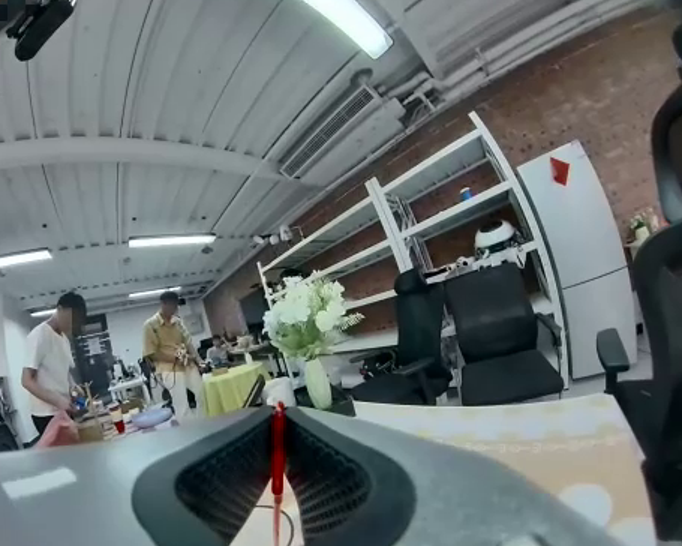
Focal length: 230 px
1. Which is closer: the surface at (349, 185), the surface at (171, 279)? Reply in plain English.
The surface at (349, 185), by the look of it.
2. What's the spatial distance between the surface at (447, 222) and the surface at (171, 279)? Reply in plain English.
Roughly 495 centimetres in a straight line.
3. Estimate how far from the lens the surface at (385, 246) is. Reply in plain English.
It's about 199 centimetres away.
4. Pick the farther one: the surface at (311, 302) or the surface at (447, 222). Reply in plain English.
The farther one is the surface at (447, 222).
5. Given 100 centimetres, is the surface at (463, 234) nearer the camera than that? (yes/no)
no
